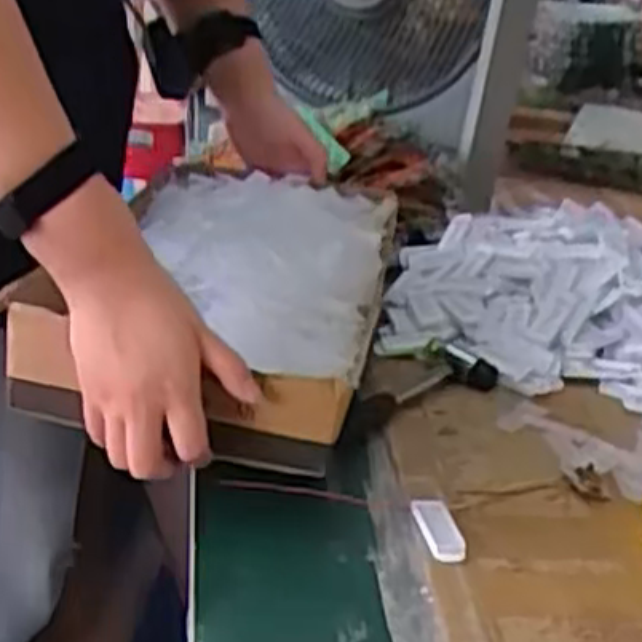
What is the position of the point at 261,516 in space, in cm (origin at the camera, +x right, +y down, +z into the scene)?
(-3.7, 12.1, 67.5)

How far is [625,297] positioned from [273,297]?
0.335 metres

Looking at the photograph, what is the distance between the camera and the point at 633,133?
178.0 centimetres

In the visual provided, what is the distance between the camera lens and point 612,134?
177.8cm

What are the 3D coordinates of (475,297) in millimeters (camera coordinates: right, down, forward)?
(133, -19, 974)

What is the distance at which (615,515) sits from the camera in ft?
2.389

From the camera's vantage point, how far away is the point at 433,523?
2.233 ft

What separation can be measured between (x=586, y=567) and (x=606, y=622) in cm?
5.8

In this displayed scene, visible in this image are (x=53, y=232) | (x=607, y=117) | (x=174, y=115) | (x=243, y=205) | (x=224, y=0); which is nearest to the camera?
(x=53, y=232)

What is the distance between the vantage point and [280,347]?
0.742 metres

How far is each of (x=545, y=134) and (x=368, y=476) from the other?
1.090 metres

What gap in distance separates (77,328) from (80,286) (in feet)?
0.085

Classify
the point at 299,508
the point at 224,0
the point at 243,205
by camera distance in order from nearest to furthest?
the point at 299,508
the point at 243,205
the point at 224,0

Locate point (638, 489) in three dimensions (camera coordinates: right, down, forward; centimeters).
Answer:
(21.4, 11.5, 75.7)

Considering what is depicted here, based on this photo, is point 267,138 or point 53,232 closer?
point 53,232

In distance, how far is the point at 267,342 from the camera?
74.9 cm

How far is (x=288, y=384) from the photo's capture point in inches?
25.98

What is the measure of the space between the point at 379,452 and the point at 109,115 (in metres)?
0.438

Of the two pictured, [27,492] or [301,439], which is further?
[27,492]

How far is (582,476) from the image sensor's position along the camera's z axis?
2.453 feet

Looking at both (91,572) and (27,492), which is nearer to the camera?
(27,492)

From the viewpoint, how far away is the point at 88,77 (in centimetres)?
98.3

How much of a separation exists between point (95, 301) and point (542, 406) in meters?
0.385
